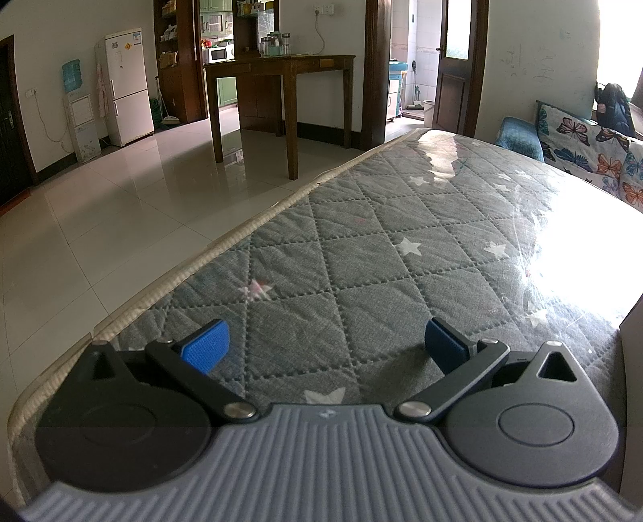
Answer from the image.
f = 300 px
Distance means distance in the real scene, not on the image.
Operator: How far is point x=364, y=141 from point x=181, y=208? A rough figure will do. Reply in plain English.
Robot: Best guess: 147 cm.
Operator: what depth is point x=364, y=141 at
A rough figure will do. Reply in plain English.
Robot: The camera is 228 cm from point x=364, y=141.
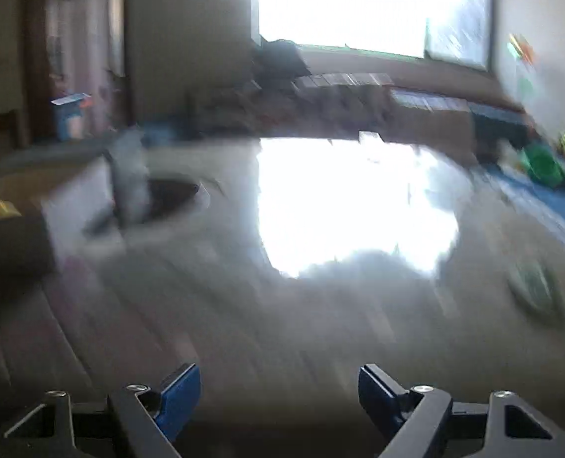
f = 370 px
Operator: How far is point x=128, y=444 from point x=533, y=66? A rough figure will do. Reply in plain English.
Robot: Best guess: 318 cm.
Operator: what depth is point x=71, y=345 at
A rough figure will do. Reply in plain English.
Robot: The camera is 24 cm from point x=71, y=345.
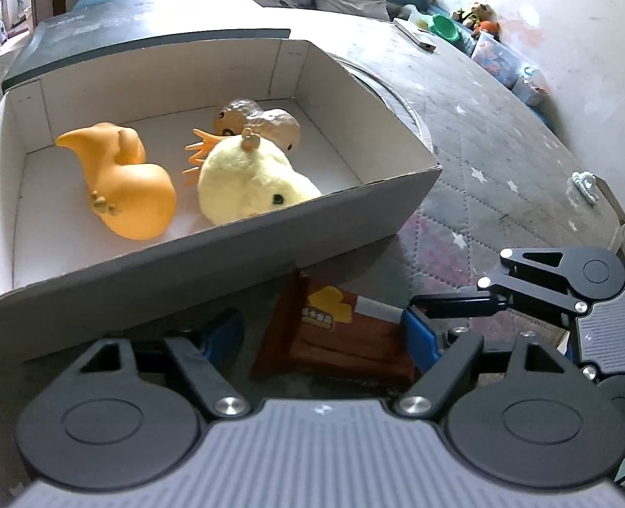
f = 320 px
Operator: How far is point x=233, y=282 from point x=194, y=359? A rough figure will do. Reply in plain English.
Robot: Best guess: 8 cm.
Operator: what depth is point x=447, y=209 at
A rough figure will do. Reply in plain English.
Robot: The camera is 26 cm from point x=447, y=209.
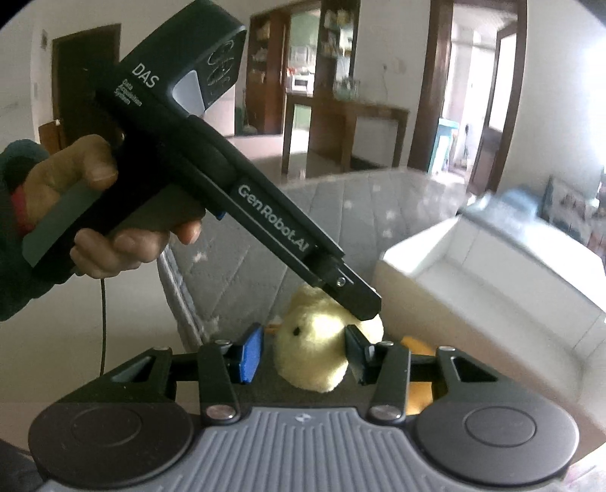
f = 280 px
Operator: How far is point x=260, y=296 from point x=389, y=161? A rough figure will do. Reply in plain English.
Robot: Best guess: 261 cm.
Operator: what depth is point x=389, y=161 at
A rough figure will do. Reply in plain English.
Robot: The camera is 252 cm from point x=389, y=161.
